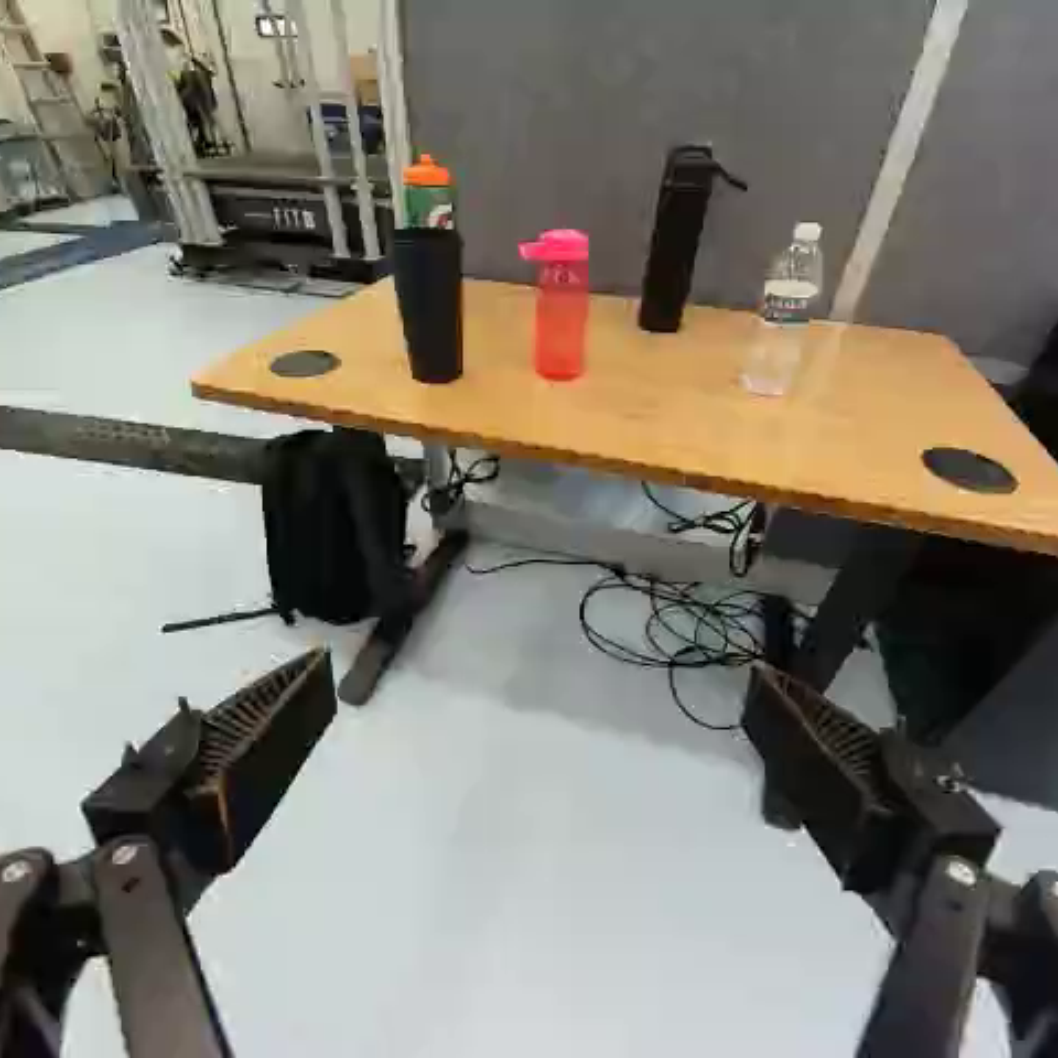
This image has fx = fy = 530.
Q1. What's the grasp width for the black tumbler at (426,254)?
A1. about 2.9 inches

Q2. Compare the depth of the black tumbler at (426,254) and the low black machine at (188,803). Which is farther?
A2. the black tumbler

